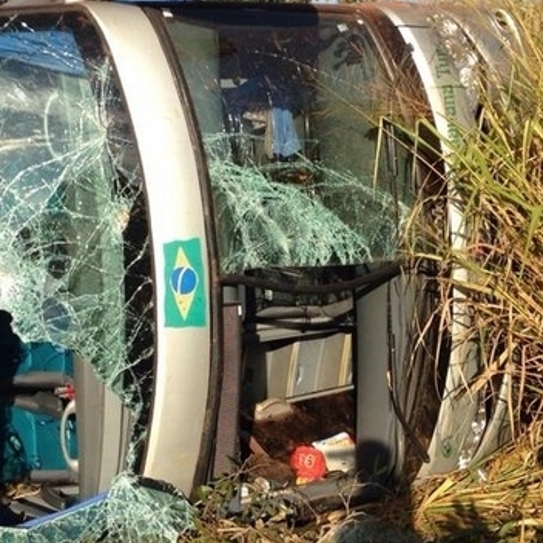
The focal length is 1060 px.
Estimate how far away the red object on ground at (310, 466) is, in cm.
379.4
